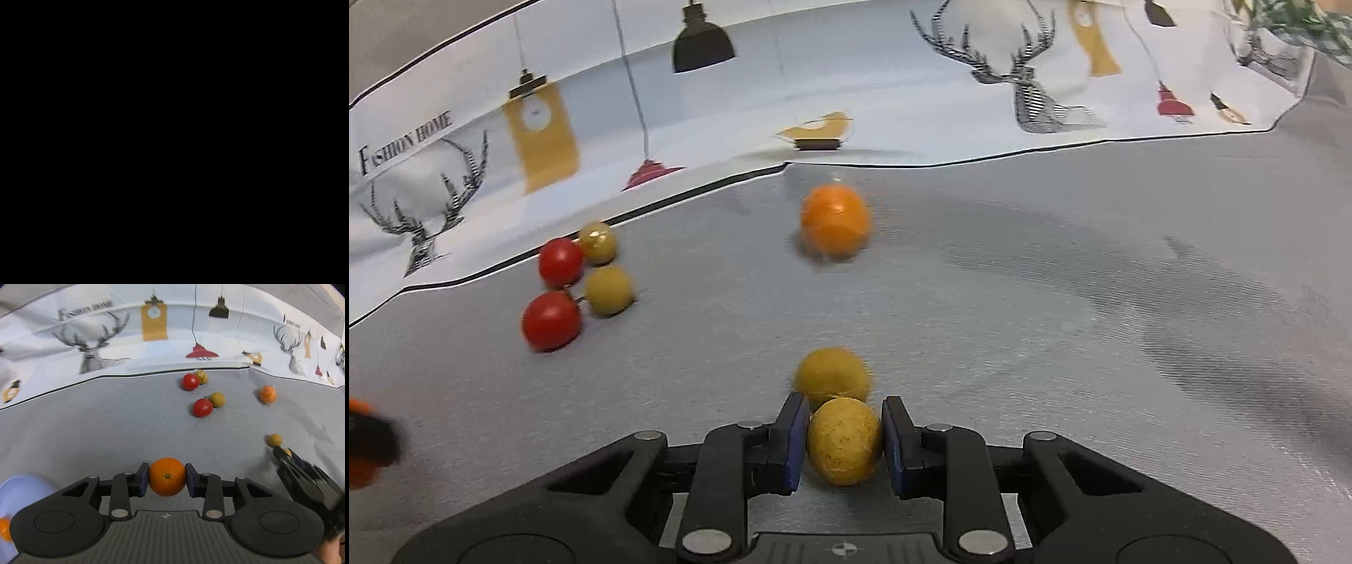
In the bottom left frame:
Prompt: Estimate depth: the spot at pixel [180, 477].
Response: 5 inches or so.

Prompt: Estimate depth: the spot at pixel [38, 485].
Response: 6 inches or so.

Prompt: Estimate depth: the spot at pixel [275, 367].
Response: 14 inches or so.

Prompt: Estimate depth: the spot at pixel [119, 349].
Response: 13 inches or so.

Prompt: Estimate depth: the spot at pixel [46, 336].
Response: 10 inches or so.

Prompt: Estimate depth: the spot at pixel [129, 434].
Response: 9 inches or so.

